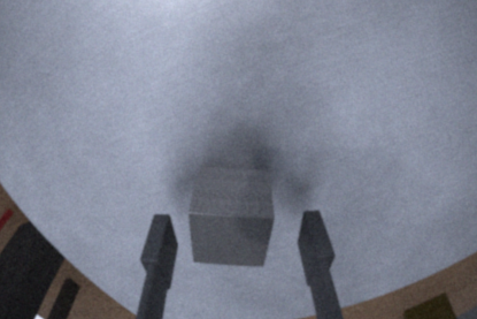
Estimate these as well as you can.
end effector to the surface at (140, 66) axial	0.018 meters.
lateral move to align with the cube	Left 0.002 meters.
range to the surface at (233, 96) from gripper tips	0.070 meters.
